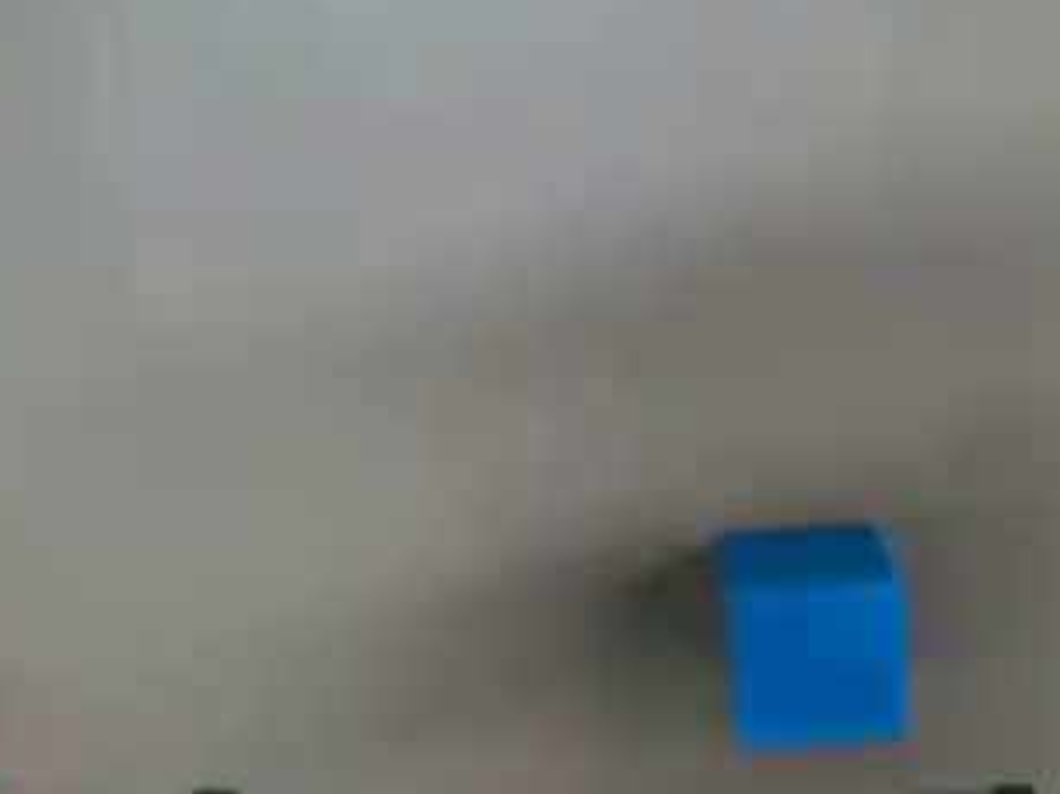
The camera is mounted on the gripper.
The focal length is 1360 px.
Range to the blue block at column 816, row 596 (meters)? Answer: around 0.272 meters
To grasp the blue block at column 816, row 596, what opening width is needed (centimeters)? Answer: around 3.6 centimeters
